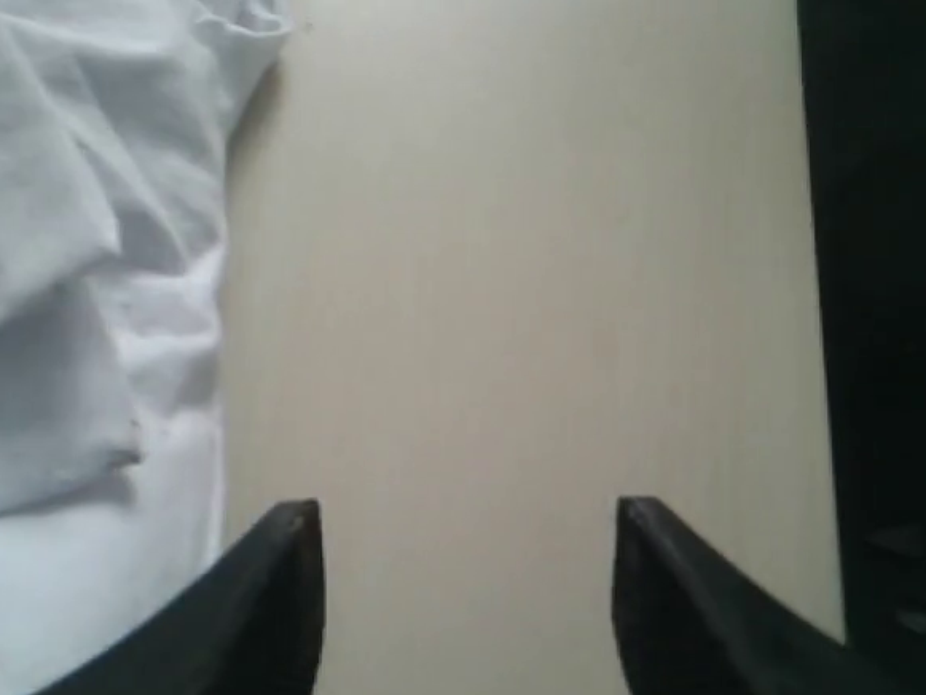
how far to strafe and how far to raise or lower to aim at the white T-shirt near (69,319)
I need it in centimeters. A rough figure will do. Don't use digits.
left: eight centimetres and up: two centimetres

